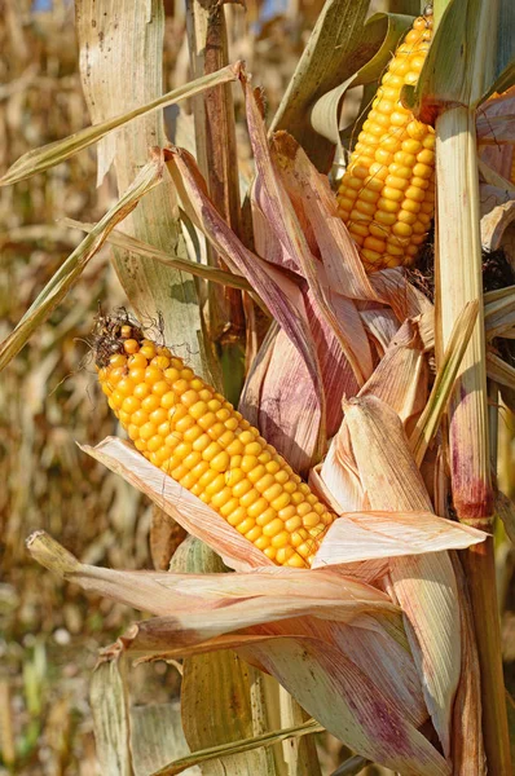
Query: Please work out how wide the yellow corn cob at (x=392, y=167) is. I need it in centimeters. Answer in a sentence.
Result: Measured across, the yellow corn cob at (x=392, y=167) comes to 4.3 cm.
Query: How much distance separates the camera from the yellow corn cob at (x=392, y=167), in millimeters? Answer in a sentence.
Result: The distance from the camera to the yellow corn cob at (x=392, y=167) is 663 mm.
